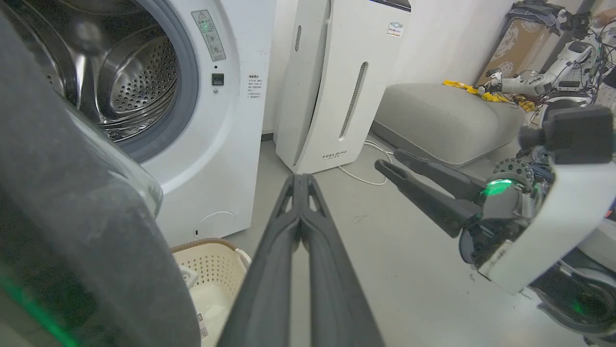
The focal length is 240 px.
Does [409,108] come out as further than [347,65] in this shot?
Yes

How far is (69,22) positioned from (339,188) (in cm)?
98.9

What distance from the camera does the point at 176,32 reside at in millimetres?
362

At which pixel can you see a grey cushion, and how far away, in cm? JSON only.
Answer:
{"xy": [443, 116], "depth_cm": 125.8}

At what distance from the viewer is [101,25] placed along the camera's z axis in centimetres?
56.0

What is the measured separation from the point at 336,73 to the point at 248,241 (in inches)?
24.00

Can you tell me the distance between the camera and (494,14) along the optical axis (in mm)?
1619

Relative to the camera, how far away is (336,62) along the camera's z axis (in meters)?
0.75

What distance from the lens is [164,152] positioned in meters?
0.46

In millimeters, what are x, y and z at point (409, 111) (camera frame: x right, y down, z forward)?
(632, -337, 1403)

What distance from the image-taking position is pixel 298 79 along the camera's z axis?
85.2cm

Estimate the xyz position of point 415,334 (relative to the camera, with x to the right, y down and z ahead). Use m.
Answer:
(0.296, 0.442, 0.605)

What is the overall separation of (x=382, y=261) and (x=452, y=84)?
1610 mm

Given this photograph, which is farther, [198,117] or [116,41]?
[116,41]

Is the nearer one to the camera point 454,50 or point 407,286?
point 407,286

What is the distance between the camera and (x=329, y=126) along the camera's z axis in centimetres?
91.6

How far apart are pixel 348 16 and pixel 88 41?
694 millimetres

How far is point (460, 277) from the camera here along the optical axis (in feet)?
2.56
